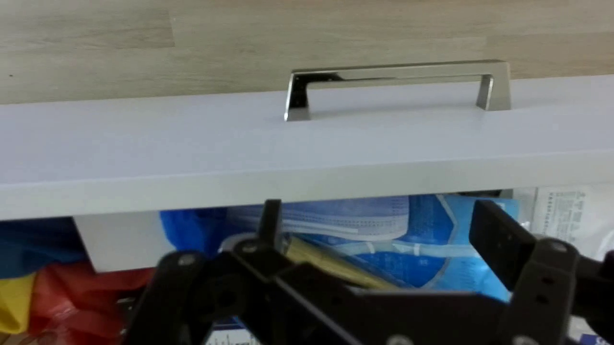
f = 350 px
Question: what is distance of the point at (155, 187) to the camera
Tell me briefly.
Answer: The depth is 16 cm.

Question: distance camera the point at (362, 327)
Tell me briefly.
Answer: Looks like 7 cm.

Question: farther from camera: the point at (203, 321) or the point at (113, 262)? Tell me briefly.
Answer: The point at (113, 262) is the farther one.

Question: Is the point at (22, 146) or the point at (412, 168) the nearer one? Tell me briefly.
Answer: The point at (412, 168) is closer to the camera.

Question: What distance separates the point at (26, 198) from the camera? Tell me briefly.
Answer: Its depth is about 16 cm.

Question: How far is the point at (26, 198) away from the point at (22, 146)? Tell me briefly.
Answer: That's roughly 6 cm.

